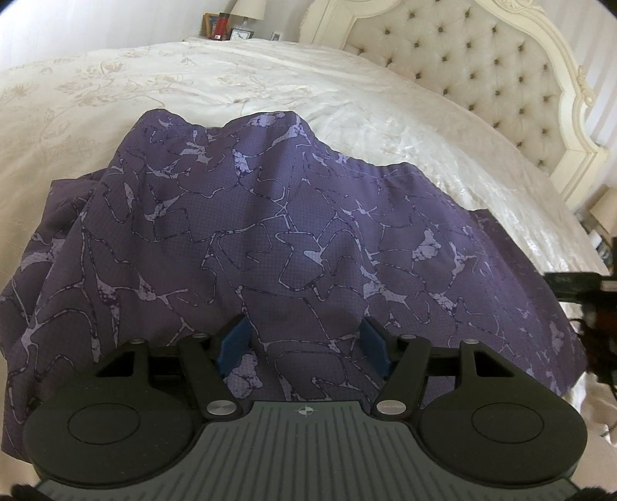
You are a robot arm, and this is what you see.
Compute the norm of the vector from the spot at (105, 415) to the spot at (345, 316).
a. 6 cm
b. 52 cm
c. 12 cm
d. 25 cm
c
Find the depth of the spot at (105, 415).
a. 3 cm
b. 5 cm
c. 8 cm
b
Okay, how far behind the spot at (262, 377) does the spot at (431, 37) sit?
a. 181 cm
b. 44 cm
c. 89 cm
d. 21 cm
c
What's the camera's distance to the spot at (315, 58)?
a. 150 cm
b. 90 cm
b
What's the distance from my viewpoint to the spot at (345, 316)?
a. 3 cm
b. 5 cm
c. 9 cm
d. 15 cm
d
